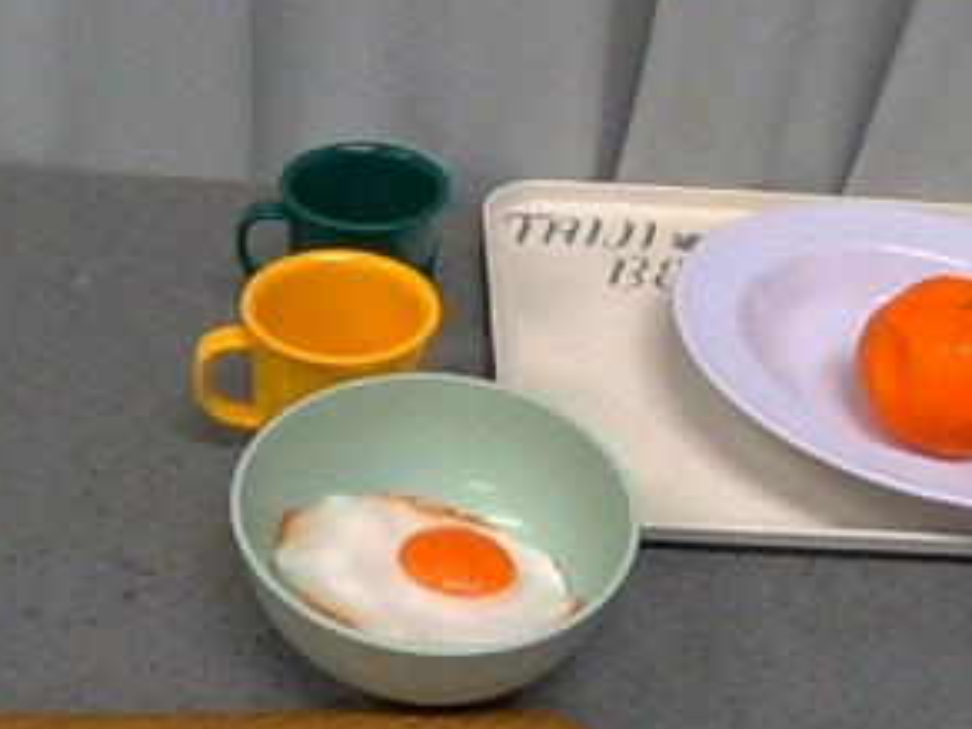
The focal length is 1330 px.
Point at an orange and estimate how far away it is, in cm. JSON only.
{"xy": [957, 361], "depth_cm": 52.5}
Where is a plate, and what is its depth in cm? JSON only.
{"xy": [777, 294], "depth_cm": 63.7}
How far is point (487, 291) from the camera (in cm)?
63.0
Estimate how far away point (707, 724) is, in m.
0.436
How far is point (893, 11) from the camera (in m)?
0.670
